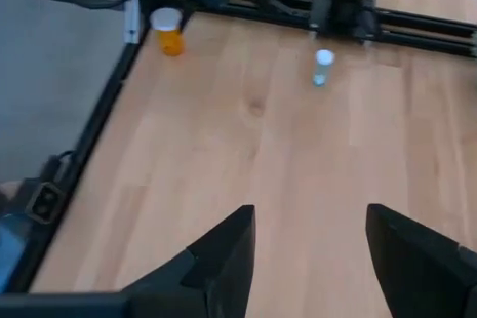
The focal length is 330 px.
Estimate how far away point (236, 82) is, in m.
0.568
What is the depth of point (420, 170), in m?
0.521
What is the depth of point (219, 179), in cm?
48.4
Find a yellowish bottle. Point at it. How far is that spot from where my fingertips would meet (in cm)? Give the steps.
Where the fingertips would meet: at (317, 222), depth ≈ 10.9 cm
Yellowish bottle: at (166, 16), depth ≈ 53.5 cm
Forward = object depth - fingertip depth = 53.5 - 10.9 = 42.6 cm
Right of the fingertips ≈ -20.3 cm
Down from the fingertips ≈ -25.9 cm
Straight-line distance = sqrt(forward^2 + right^2 + down^2) = sqrt(42.6^2 + (-20.3)^2 + (-25.9)^2) = 53.8 cm
